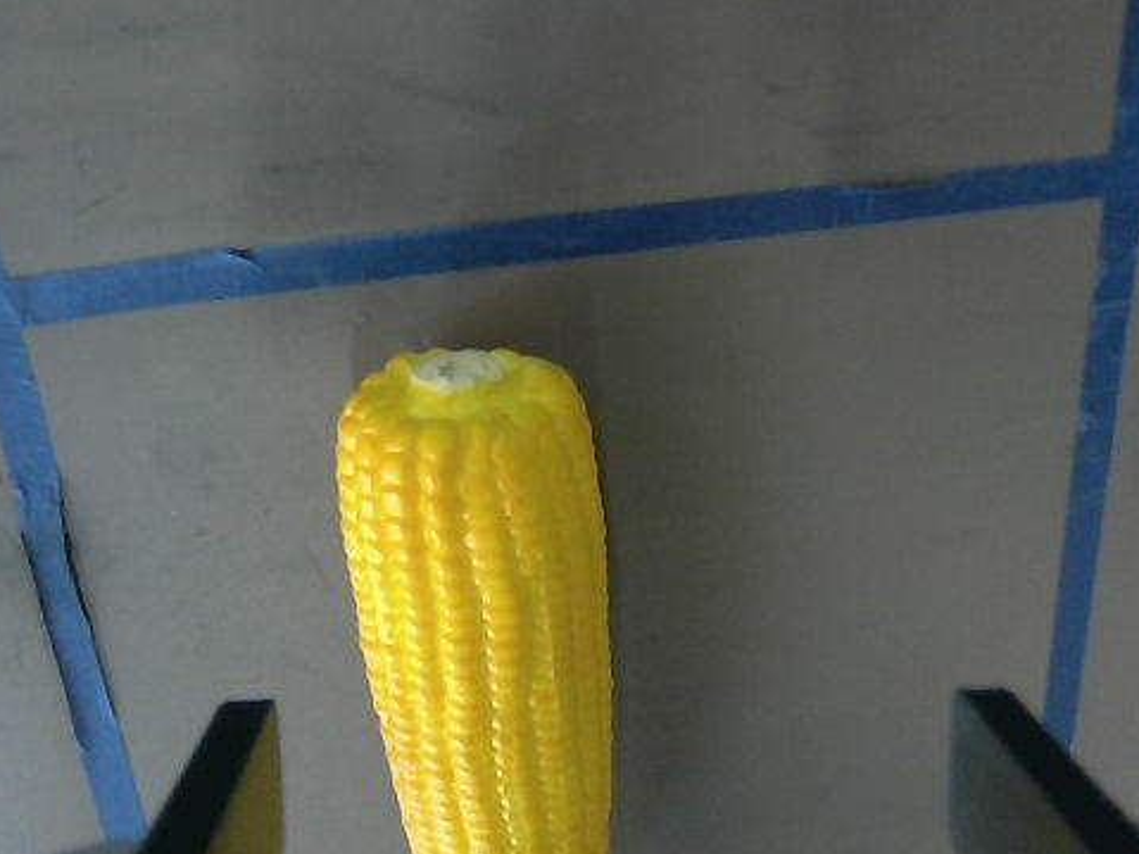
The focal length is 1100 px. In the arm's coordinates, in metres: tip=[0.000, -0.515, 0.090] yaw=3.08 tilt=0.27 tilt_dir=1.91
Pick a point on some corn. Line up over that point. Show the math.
Corn: at (469, 474)
Where the gripper would land: (557, 544)
Gap right in the image ≈ -0.016 m
Gap up in the image ≈ 0.015 m
Image right, in the arm's axes = (cos(yaw), sin(yaw)) = (cos(3.08), sin(3.08)) = (-0.998, 0.062)
Image up, in the arm's axes = (-sin(yaw), cos(yaw)) = (-0.062, -0.998)
Move = gap right × image right + gap up × image up = -0.016 × (-0.998, 0.062) + 0.015 × (-0.062, -0.998) = (0.015, -0.016) m
Target = tip + move = (0.000, -0.515) + (0.015, -0.016) = (0.015, -0.531) m
Length of the move = √(0.015² + (-0.016)²) = 0.022 m
Lined up before moving (within 0.02 m)? 0.022 ≥ 0.02, so no
